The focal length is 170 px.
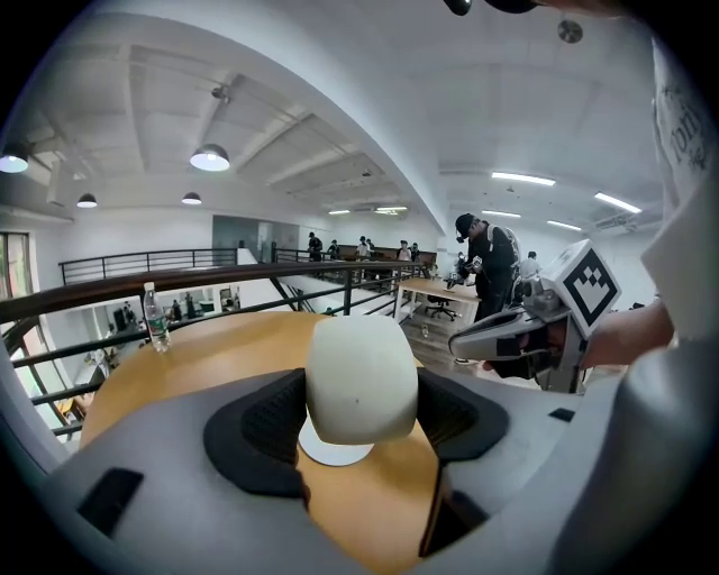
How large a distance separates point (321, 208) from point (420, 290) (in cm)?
670.1

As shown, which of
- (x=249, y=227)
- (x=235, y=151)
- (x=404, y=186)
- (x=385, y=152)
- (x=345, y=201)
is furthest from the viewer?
(x=345, y=201)

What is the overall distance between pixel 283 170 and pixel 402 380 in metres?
6.34

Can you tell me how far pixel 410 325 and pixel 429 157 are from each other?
11.399 ft

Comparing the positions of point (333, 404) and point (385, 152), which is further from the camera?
point (385, 152)

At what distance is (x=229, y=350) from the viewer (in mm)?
458

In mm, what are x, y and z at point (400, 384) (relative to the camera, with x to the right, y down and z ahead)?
(21, 51, 79)

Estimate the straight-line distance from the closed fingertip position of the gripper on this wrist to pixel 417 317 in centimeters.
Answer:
314.8

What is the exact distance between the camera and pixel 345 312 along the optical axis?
59.79 inches

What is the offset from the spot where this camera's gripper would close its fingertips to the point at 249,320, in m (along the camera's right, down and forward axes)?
(-0.506, 0.104, 0.573)

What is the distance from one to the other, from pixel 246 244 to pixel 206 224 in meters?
1.59

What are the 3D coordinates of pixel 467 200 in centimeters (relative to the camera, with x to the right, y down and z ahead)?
(389.2, -309.3, 511.3)

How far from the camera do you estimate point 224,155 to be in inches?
55.67

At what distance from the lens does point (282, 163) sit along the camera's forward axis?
412.8 cm

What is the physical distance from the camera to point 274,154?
11.957ft

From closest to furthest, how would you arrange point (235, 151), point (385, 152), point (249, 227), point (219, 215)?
point (385, 152)
point (235, 151)
point (219, 215)
point (249, 227)

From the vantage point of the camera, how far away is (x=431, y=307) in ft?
11.07

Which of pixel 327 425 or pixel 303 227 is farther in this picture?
pixel 303 227

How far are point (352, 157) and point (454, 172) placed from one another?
8.891ft

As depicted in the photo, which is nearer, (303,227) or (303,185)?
(303,185)

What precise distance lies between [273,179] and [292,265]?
19.987 ft

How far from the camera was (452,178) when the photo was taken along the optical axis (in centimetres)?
394.1

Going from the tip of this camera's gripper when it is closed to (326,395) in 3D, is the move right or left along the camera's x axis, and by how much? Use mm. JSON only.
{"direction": "left", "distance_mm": 25}

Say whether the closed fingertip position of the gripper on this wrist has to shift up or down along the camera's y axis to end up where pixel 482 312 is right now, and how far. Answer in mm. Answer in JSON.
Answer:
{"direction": "down", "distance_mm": 231}

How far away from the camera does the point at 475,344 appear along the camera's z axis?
0.494 feet

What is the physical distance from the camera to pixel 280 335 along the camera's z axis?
0.61 m

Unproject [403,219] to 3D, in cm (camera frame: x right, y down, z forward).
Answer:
(170.1, -257.6, 617.6)
